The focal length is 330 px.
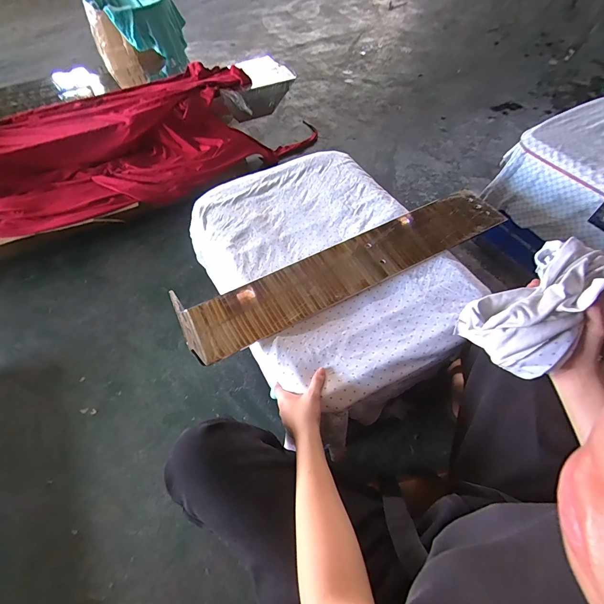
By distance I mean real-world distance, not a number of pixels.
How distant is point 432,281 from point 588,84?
76.91 inches

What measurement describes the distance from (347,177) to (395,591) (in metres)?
0.767

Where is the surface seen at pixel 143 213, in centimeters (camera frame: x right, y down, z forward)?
(-59.2, -32.8, 122.1)

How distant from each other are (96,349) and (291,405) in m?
0.782

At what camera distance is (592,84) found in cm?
170.3

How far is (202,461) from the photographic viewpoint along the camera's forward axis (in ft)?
1.396

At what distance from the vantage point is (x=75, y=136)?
119.8 cm

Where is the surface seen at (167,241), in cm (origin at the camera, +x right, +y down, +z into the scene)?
(-49.3, -22.2, 120.3)

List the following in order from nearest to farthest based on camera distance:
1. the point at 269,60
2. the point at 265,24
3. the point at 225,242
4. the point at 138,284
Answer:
the point at 225,242 < the point at 138,284 < the point at 269,60 < the point at 265,24

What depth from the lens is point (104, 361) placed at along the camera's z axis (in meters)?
0.976

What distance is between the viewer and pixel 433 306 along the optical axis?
600 millimetres

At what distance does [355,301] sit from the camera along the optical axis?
0.618 metres

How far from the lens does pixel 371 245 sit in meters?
0.674

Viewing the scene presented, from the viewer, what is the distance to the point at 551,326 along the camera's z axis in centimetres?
40.9

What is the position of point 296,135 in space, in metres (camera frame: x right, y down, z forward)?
(-0.026, -0.784, 1.548)

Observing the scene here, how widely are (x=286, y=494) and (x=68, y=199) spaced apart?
125.0 cm

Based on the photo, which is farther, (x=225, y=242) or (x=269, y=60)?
(x=269, y=60)

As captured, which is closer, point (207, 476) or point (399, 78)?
point (207, 476)

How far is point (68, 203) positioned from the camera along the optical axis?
114.7 cm

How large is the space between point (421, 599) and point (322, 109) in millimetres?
1819

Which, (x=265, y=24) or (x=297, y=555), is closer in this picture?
(x=297, y=555)

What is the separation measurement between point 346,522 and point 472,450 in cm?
20.2

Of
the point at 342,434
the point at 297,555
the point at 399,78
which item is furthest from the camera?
the point at 399,78
